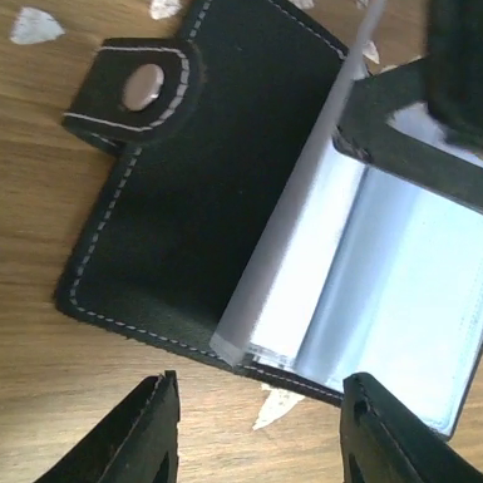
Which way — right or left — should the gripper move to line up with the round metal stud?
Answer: Left
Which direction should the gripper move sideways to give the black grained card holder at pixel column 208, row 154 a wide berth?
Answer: Right
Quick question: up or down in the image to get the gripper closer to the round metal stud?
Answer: Up
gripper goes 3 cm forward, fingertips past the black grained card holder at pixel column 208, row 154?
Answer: No
